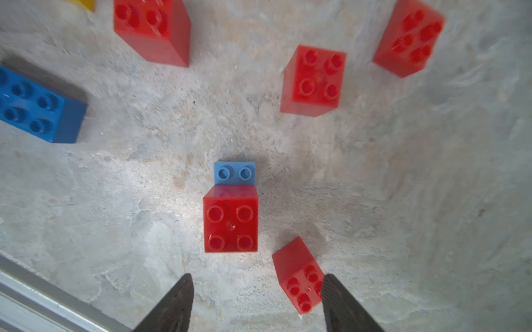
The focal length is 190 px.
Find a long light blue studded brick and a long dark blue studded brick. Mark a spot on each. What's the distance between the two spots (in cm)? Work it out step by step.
Long light blue studded brick: at (235, 173), depth: about 14.2 cm
Long dark blue studded brick: at (38, 106), depth: about 12.2 cm
Gap across the image: about 13.3 cm
Depth gap = 14.2 - 12.2 = 2.0 cm
Distance = sqrt(gap across the image^2 + depth gap^2) = sqrt(13.3^2 + 2.0^2) = 13.4 cm
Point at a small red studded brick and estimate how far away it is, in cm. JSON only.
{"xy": [230, 224], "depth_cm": 10.6}
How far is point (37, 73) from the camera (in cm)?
13.9
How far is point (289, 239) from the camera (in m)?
0.174
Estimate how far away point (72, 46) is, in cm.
13.8
